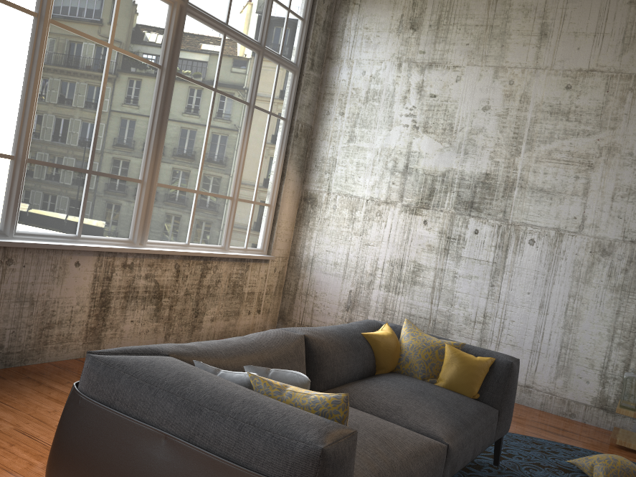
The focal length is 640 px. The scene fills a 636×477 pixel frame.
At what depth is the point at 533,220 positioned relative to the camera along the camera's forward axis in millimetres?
6645

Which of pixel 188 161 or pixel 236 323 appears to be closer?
pixel 188 161

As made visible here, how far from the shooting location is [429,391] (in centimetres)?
400

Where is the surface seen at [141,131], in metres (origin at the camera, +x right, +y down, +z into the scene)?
(-1.56, -0.95, 5.69)

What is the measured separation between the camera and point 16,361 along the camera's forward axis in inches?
193

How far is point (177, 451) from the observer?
2.35 m

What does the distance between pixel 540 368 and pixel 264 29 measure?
15.2 ft

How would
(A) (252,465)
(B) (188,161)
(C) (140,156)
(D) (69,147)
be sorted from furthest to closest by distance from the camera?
(B) (188,161) → (C) (140,156) → (D) (69,147) → (A) (252,465)

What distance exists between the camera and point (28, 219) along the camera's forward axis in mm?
4871

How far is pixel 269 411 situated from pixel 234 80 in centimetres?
495

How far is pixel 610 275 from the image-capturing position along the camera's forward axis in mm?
6251

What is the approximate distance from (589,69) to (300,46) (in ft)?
10.6

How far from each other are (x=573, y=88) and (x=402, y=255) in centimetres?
254

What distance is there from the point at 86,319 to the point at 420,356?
288 cm

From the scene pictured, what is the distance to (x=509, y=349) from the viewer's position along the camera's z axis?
6.69 metres

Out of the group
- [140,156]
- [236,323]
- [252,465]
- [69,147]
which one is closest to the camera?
[252,465]

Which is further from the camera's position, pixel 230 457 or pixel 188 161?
pixel 188 161

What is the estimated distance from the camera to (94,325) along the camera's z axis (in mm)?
5517

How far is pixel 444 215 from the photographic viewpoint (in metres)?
7.11

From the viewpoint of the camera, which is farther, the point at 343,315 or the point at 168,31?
the point at 343,315

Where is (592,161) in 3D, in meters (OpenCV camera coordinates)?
(2.79, -0.78, 6.40)

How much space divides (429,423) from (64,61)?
3.75m

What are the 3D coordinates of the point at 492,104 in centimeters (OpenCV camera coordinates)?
(191, -147, 692)
